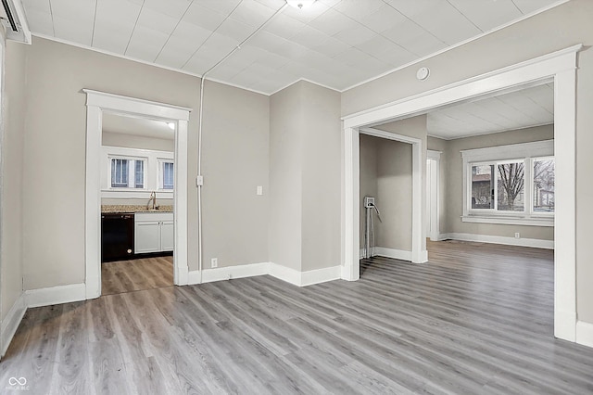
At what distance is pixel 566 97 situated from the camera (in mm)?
2453

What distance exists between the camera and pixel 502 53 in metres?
2.84

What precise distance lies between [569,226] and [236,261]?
3.57m

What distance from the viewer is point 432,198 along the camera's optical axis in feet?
29.1

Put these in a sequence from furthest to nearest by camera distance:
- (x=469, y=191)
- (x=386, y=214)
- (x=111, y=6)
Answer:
(x=469, y=191) > (x=386, y=214) > (x=111, y=6)

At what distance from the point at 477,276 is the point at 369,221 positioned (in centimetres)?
203

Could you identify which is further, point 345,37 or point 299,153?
point 299,153

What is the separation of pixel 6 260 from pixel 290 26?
302 centimetres

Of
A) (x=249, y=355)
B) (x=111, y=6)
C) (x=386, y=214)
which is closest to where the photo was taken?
(x=249, y=355)

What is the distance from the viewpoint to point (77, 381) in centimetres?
188

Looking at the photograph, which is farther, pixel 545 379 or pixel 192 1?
pixel 192 1

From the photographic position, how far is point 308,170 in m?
4.14

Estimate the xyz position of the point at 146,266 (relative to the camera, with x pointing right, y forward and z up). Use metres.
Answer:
(-2.43, 5.20, -1.12)

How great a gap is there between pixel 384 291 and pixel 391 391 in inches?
82.0

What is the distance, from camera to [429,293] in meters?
3.74

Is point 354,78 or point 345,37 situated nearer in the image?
point 345,37

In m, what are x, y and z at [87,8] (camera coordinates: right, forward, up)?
(-1.76, 2.70, 1.59)

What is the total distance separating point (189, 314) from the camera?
2996mm

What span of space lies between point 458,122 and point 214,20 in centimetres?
583

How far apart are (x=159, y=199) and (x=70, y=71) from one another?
410 cm

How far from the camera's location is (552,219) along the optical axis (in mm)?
6926

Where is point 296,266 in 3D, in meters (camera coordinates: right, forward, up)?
(0.01, 4.12, -0.89)

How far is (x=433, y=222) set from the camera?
8.65 meters
